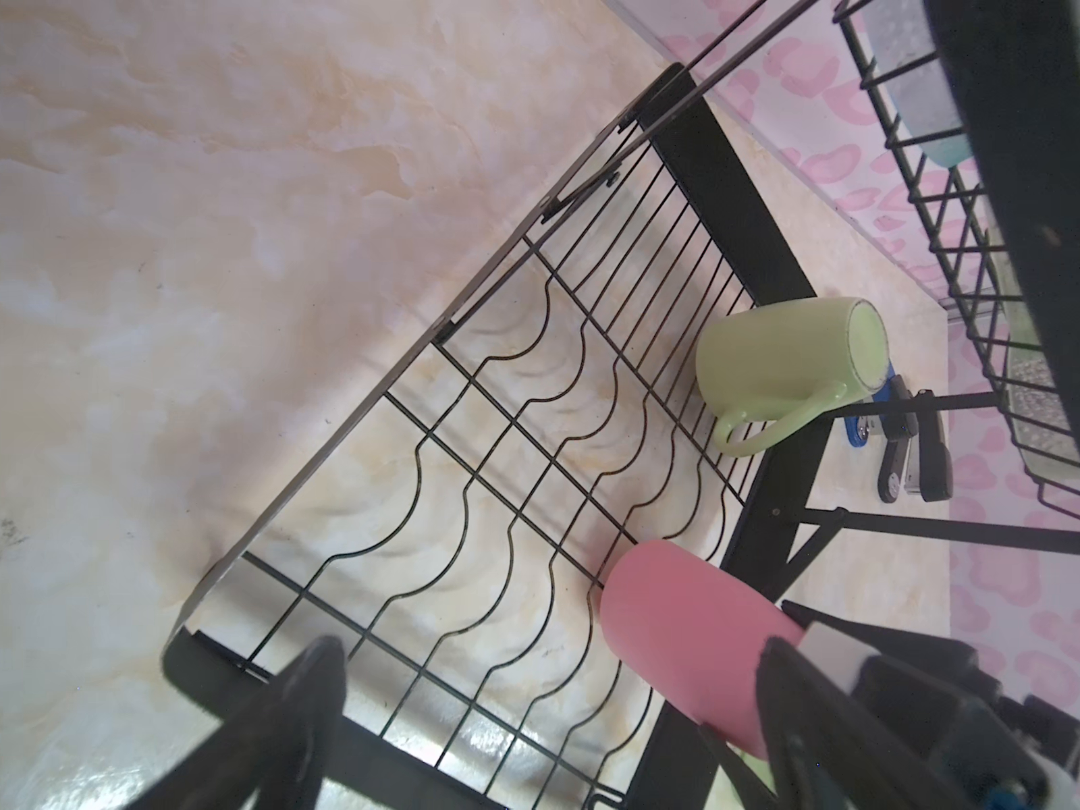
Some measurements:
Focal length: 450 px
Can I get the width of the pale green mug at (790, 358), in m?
about 0.081 m

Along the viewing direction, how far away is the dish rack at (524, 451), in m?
about 0.296 m

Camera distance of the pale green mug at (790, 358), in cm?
about 30.2 cm

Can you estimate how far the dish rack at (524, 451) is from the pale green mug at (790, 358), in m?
about 0.186 m

